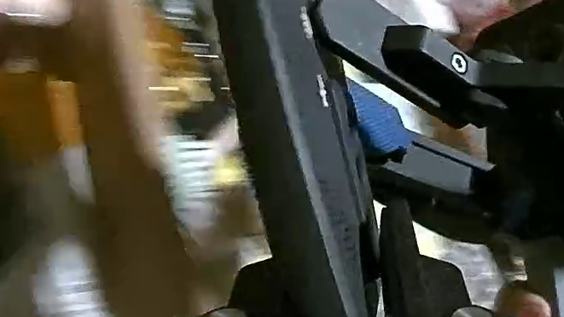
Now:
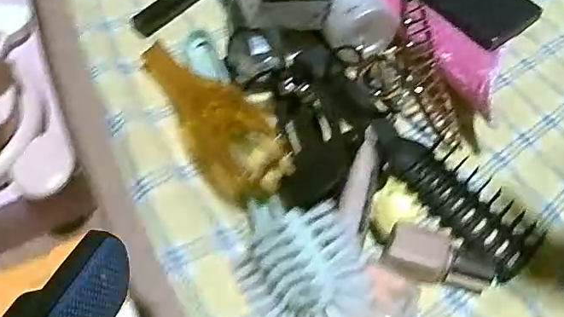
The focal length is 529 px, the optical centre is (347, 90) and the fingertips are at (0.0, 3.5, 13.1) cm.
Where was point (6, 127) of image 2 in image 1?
out of view
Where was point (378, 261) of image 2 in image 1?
[217, 200]
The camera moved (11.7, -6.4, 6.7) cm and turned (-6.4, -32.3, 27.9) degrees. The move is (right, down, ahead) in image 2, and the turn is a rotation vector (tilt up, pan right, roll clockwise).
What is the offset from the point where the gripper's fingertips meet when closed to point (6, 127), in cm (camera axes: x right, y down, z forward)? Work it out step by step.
Match in image 1: out of view, so can't triangulate
Depth: about 21.7 cm
Right of the camera: about -16.5 cm
Down from the camera: about 1.8 cm
From the fingertips = (right, down, depth) - fingertips = (-16.5, 1.8, 21.7) - (0.0, 3.5, 13.1) = (-16.5, -1.7, 8.6) cm
Would closing now pinch that exact spot? no
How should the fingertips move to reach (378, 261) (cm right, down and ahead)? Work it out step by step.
Match in image 1: (217, 200)
Lens distortion: small
Corrected for the turn = (217, 200) rotated by (6.4, 32.3, -27.9) degrees = (567, 118)
Shift in x = 567 - 378 = 189 px
Pixels from centre = 567 - 347 = 220 px
Depth = (focal length * move right - pixels from centre * move ahead) / shift = (529 * 11.7 - 220 * 6.7) / 189 = (6189.3 - 1474) / 189 = 4715.3 / 189 = 24.9 cm
Right of the camera: about 1.5 cm
Down from the camera: about 8.4 cm
From the fingertips = (right, down, depth) - fingertips = (1.5, 8.4, 24.9) - (0.0, 3.5, 13.1) = (1.5, 4.9, 11.8) cm
Would closing now pinch that exact spot? no
